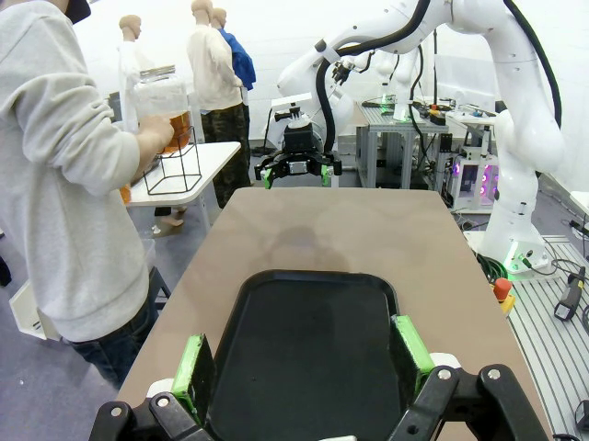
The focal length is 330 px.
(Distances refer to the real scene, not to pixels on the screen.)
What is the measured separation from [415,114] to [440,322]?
87.88 inches

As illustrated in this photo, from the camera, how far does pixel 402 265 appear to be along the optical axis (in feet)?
2.082

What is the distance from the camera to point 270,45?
12.212 feet

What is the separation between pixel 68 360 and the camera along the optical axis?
136.4 centimetres

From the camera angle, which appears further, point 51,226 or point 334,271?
point 334,271

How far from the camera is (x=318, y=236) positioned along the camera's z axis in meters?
0.730

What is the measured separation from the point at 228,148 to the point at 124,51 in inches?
57.47

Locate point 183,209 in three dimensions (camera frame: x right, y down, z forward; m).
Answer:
(-0.974, -0.233, 2.631)

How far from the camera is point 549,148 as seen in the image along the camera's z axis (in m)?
0.549

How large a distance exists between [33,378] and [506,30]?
226.4cm

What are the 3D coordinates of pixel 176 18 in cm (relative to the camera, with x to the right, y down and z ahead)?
(-162.0, -284.7, 344.4)

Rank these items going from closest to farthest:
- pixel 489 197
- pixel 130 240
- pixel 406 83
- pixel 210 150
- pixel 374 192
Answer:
pixel 130 240 → pixel 374 192 → pixel 210 150 → pixel 406 83 → pixel 489 197

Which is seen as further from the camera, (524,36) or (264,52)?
(264,52)

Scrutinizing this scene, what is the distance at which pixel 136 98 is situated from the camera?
810 mm

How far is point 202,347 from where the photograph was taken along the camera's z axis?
0.126m

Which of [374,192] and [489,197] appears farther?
[489,197]

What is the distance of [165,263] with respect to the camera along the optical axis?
2107mm

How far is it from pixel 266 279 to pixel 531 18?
426.4cm

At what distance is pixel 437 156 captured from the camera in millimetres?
2347

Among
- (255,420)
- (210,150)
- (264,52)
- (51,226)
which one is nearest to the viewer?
(255,420)

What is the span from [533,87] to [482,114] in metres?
2.123

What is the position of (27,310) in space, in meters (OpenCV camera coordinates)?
(-1.601, 0.427, 1.438)

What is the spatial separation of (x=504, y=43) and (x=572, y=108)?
123.73 inches
